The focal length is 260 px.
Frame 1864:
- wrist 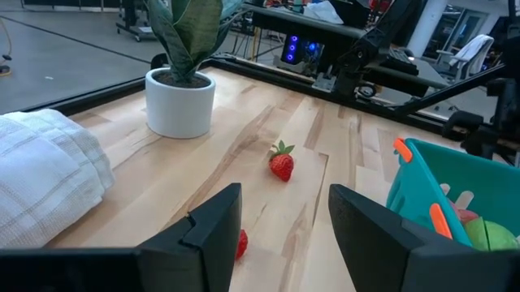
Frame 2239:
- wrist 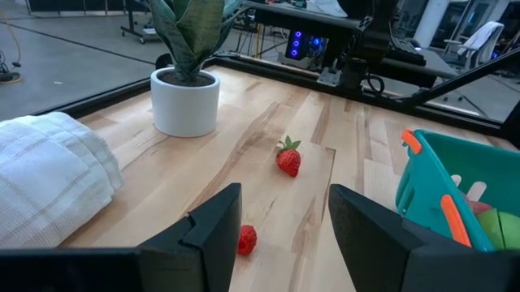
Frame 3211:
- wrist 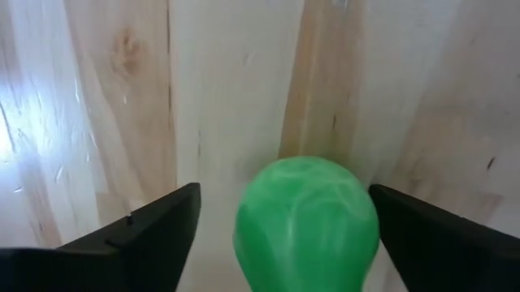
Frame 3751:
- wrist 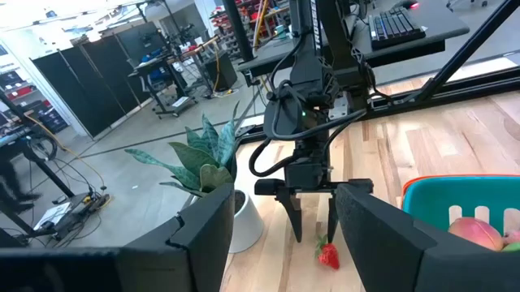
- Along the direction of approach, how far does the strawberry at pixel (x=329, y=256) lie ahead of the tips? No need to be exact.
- 253 mm.
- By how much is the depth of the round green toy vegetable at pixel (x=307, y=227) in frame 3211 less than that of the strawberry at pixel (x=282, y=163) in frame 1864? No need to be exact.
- 292 mm.
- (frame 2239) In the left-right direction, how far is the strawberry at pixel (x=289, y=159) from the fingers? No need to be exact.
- Right by 27 mm.
